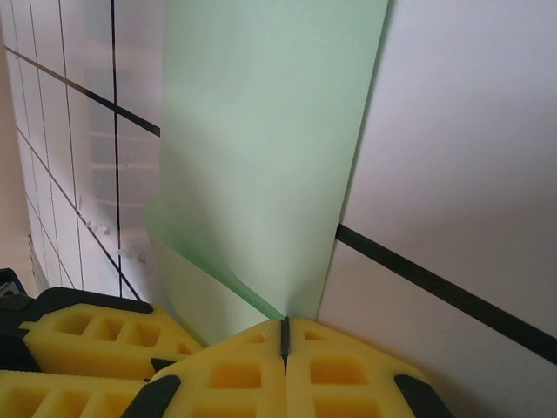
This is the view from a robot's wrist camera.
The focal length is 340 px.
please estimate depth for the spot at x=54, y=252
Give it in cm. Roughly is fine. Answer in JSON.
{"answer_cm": 40}
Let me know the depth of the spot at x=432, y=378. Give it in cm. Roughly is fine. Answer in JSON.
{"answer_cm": 7}
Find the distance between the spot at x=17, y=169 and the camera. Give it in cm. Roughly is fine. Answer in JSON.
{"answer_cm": 52}
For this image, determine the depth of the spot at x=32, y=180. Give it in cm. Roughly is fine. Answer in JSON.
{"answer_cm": 44}
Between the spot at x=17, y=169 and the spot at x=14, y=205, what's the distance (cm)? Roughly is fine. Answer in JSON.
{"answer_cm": 6}
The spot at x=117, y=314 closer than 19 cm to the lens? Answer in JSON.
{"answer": true}
